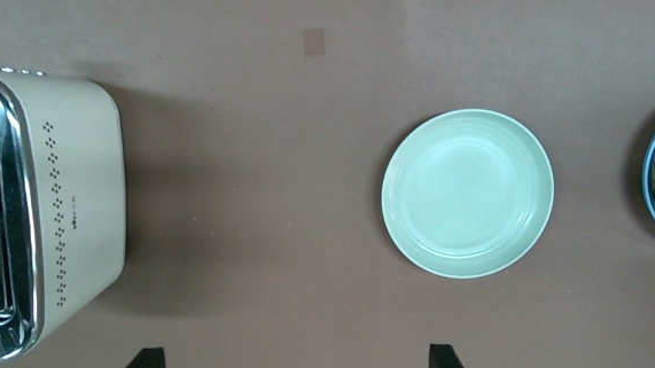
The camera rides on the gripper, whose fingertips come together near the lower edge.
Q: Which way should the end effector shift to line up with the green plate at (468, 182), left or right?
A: In the photo, the green plate at (468, 182) is found to the right of the gripper.
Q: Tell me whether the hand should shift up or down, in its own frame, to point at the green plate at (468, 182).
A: In the tool frame, pointing straight at the green plate at (468, 182) requires the gripper to move up.
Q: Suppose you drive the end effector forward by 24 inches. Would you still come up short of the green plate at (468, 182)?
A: no
